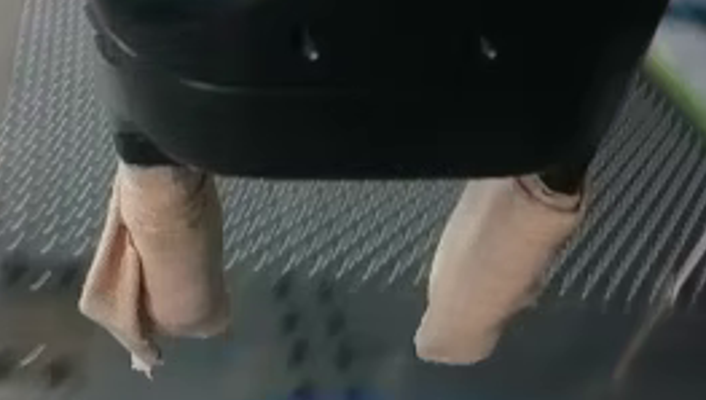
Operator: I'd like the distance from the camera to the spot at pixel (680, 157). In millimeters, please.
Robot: approx. 875 mm
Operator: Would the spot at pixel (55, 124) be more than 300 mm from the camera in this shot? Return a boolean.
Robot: true
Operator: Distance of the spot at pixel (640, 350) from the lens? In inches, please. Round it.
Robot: approx. 23 in
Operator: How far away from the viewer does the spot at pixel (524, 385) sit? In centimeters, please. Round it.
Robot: approx. 53 cm
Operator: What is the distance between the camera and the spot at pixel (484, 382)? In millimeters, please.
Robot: approx. 518 mm
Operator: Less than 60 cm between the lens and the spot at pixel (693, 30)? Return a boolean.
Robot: false
